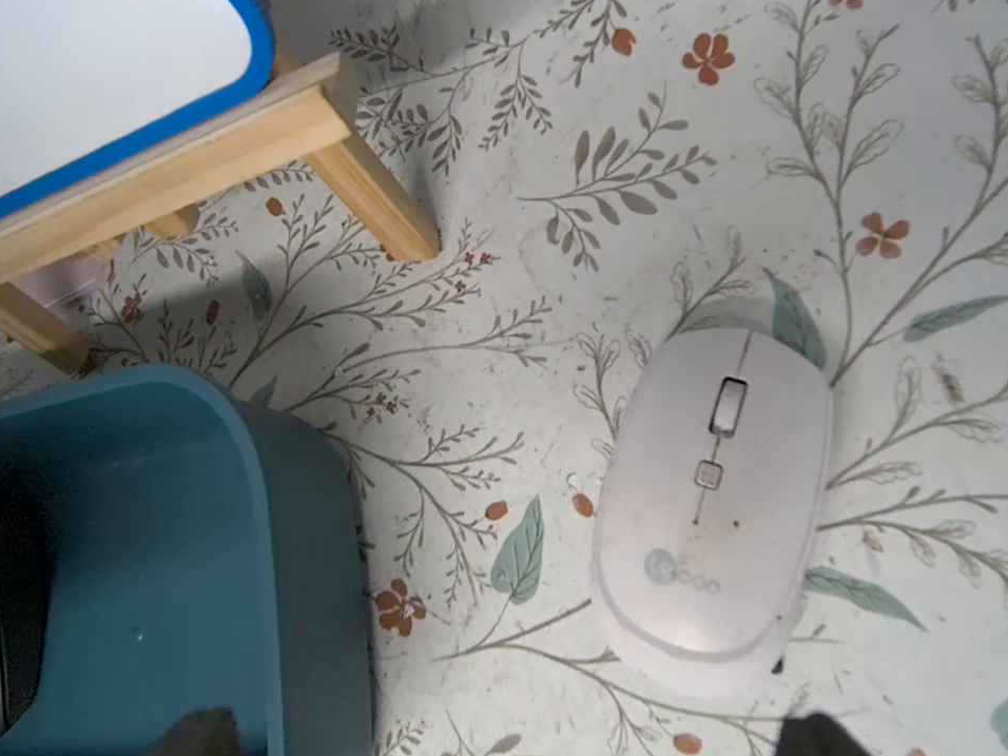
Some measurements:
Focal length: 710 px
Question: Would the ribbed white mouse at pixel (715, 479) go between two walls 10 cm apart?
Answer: yes

